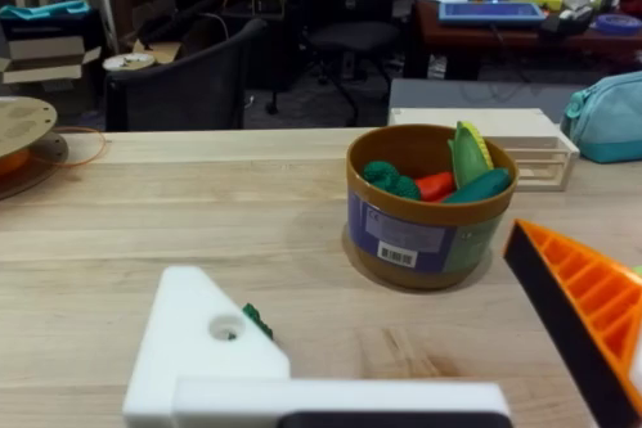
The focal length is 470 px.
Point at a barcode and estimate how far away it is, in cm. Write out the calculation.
Location: (395, 255)
Edge pixels: (377, 249), (416, 261)
Size in the image = sqrt((416 - 377)^2 + (261 - 249)^2) = 41 px
Physical size: about 3.2 cm
Depth = focal length * physical size / size in the image = 470 * 3.2 / 41 = 36.7 cm
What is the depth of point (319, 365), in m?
0.344
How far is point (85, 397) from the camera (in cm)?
32.6
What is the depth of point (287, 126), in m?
2.695
